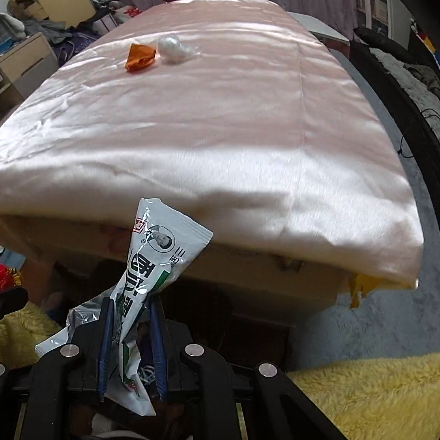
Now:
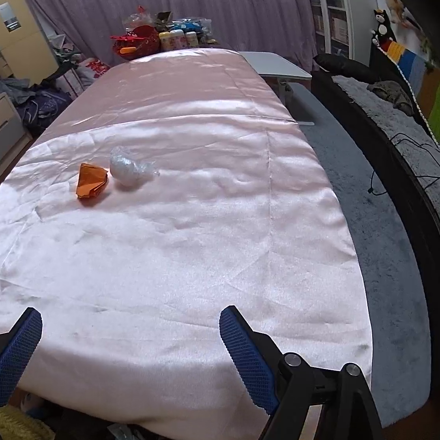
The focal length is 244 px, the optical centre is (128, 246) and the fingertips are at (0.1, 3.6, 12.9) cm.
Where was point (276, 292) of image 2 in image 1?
[312, 120]
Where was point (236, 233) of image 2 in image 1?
[271, 86]
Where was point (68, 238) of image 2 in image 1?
[116, 92]
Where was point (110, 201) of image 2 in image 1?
[157, 70]
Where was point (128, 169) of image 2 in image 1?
[175, 46]
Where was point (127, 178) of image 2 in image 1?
[173, 54]
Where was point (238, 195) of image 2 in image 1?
[272, 69]
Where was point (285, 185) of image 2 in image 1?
[312, 71]
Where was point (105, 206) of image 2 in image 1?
[152, 73]
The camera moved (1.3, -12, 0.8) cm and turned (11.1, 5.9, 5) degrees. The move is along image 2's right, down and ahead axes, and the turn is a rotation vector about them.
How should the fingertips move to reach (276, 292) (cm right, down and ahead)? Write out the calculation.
Match in image 1: (312, 120)
Lens distortion: too large to triangulate
Estimated depth ≈ 15.9 cm
Right of the camera ≈ 11.3 cm
Down from the camera ≈ 3.5 cm
From the fingertips = (right, down, depth) − fingertips = (11.3, 3.5, 15.9) − (0.1, 3.6, 12.9) = (11.2, -0.1, 3.0) cm
Would the fingertips close on that exact spot? no
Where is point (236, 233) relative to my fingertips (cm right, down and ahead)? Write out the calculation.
Match in image 1: (271, 86)
Lens distortion: too large to triangulate
Estimated depth ≈ 20.3 cm
Right of the camera ≈ 9.7 cm
Down from the camera ≈ -1.1 cm
From the fingertips = (right, down, depth) − fingertips = (9.7, -1.1, 20.3) − (0.1, 3.6, 12.9) = (9.6, -4.7, 7.4) cm
Would the fingertips close on that exact spot? no
